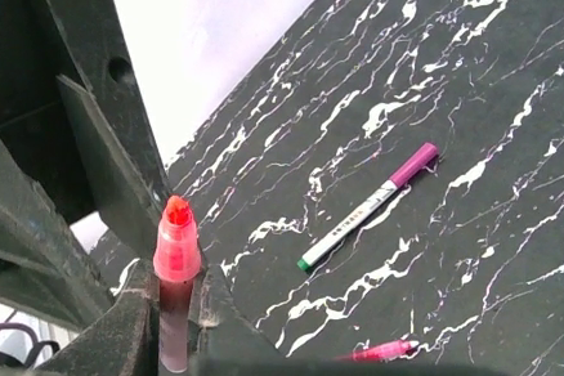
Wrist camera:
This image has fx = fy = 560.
Input: Which side of the pink pen @ 420,159 needs a block so the pen cap @ 177,258 can't slide sideways into it, left or right, from the camera's view?
Output: left
Input: Is it wrong to say that the pen cap @ 177,258 sits left of the pink pen @ 420,159 from the camera's point of view?
Output: no
Input: If the camera faces along -z, as in OpenGL, which would have the smaller z coordinate, the pink pen @ 420,159 or the pen cap @ 177,258?
Output: the pink pen
